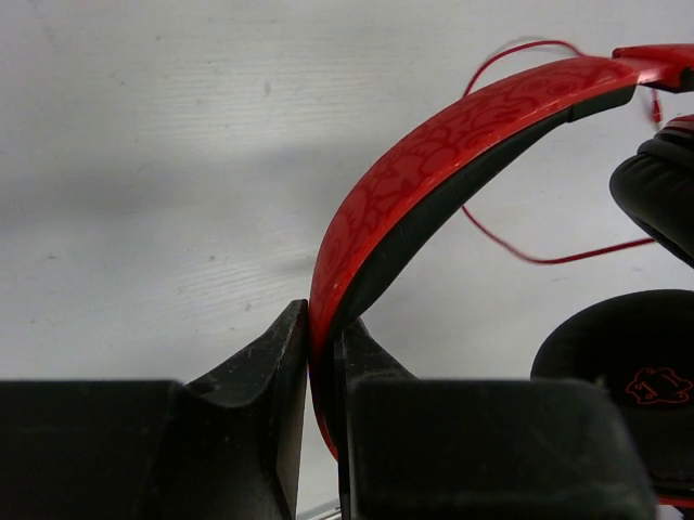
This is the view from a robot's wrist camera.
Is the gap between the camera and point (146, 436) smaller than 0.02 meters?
No.
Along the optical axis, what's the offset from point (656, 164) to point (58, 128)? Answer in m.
0.120
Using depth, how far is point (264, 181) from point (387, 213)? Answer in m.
0.208
